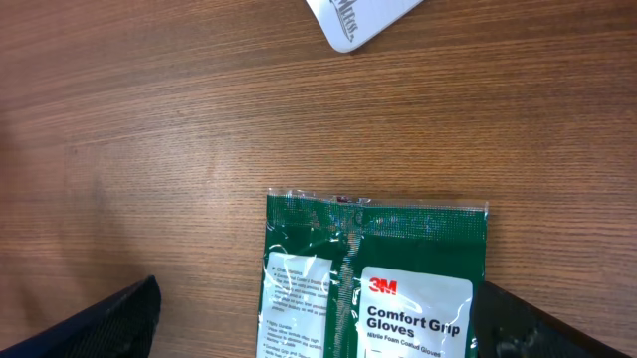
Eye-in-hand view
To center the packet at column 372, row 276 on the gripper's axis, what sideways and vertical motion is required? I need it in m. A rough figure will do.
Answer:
Right: 0.03m and down: 0.06m
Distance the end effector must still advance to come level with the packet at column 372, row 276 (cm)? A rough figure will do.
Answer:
Roughly 8cm
